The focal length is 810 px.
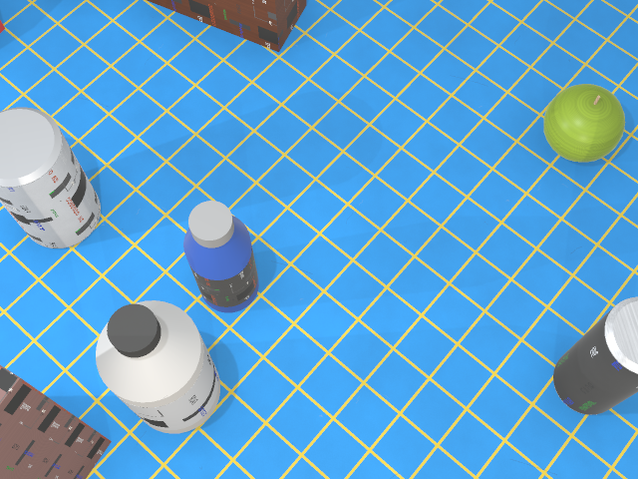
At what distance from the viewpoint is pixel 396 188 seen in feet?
2.319

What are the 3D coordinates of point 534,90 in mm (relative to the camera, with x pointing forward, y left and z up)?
(747, -200, 138)

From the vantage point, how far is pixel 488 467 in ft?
2.013

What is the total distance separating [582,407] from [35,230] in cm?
44.8

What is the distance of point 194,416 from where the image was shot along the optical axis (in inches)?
23.47

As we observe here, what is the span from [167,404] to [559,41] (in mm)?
501

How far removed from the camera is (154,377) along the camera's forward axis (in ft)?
1.667

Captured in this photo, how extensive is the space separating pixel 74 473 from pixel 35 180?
0.211m

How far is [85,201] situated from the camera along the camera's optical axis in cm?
65.2

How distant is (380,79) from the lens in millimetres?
751

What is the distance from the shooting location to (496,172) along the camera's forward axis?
2.340 ft

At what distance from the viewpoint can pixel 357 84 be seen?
74.9 cm

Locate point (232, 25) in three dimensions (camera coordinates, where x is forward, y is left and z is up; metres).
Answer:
(0.757, 0.081, 0.200)

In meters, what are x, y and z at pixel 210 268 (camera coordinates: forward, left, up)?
(0.577, 0.077, -0.021)

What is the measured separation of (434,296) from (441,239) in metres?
0.053

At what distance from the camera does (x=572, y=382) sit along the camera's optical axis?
0.594 metres

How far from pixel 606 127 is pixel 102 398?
1.518ft
